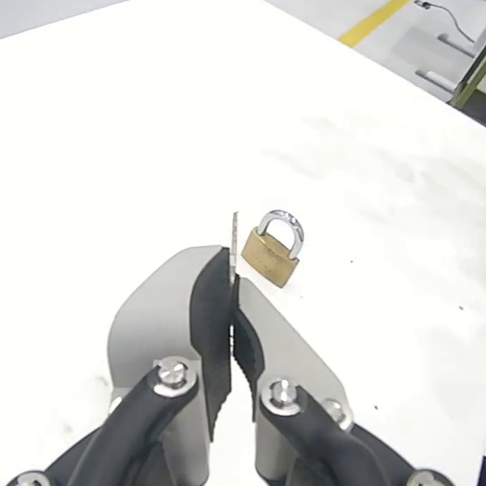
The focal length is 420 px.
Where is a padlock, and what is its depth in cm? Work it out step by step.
Pixel: (263, 251)
Edges: (253, 229), (297, 259)
Apparent size = √((297 - 253)² + (259 - 229)²) = 53 px
Actual size ≈ 4.1 cm
Distance = focal length × actual size / apparent size = 420 × 4.1 / 53 = 32.5 cm
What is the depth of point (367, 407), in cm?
30.0
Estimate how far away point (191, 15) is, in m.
0.575
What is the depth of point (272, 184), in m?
0.413
